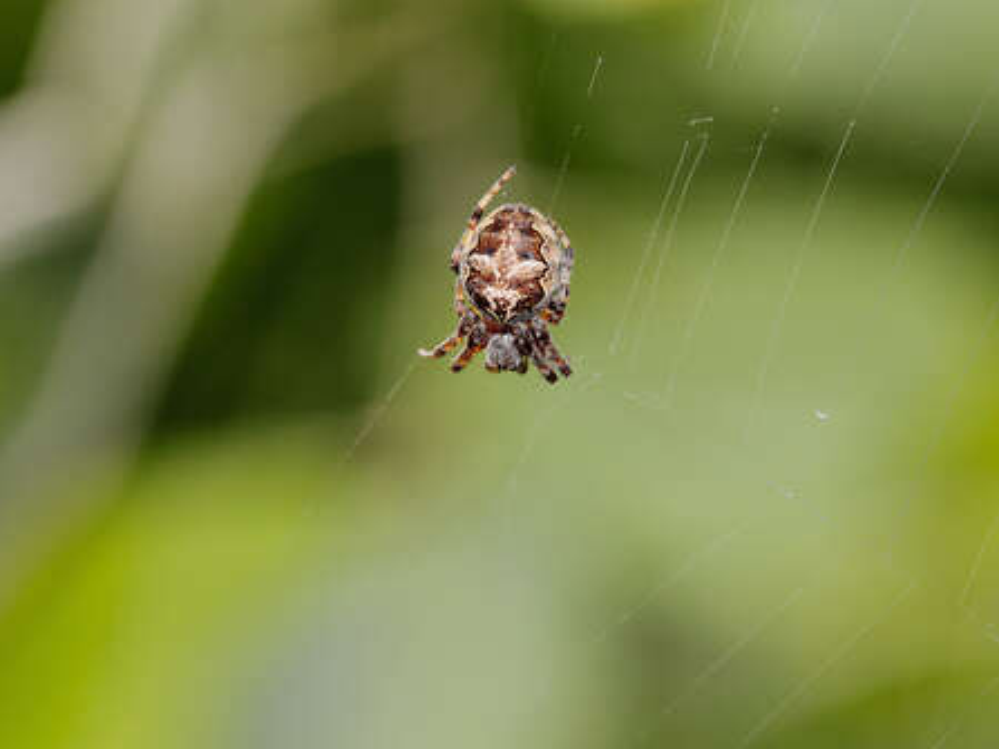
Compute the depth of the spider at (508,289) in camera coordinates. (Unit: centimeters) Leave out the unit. 10.5
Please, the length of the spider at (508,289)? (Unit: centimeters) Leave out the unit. 1.4
